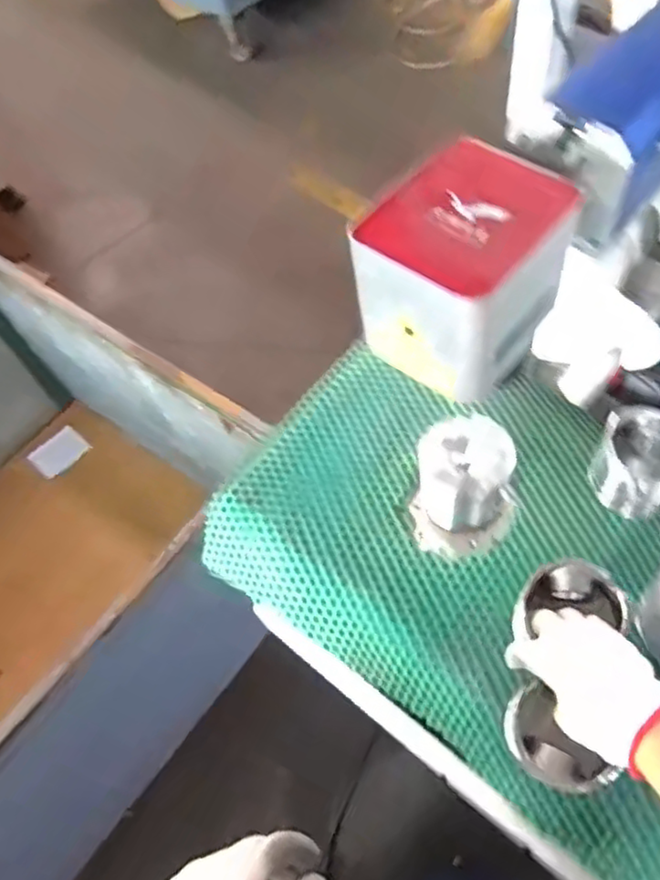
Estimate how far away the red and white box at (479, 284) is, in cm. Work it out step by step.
Endpoints: (509, 153), (399, 371)
Actual size ≈ 15.7 cm
Size in the image = √((509 - 399)² + (371 - 153)²) = 244 px
Focal length ≈ 660 px
Distance from the camera = focal length · actual size / size in the image = 660 · 15.7 / 244 = 42.5 cm
